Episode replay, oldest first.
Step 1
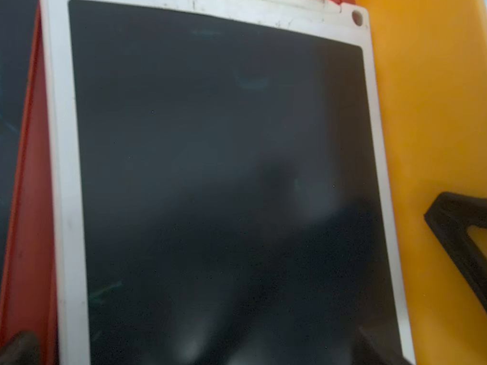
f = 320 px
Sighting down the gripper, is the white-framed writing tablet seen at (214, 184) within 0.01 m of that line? nope
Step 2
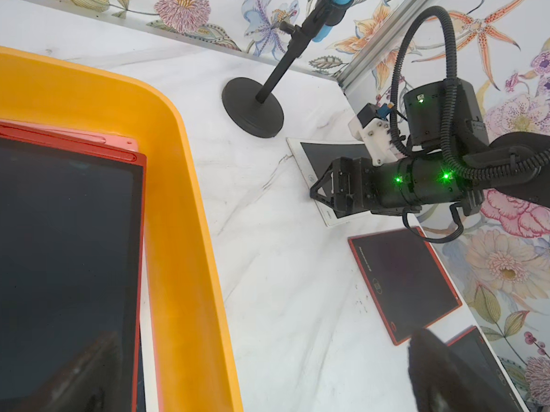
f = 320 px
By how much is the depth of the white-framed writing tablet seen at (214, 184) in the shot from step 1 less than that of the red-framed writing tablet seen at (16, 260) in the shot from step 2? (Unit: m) 0.108 m
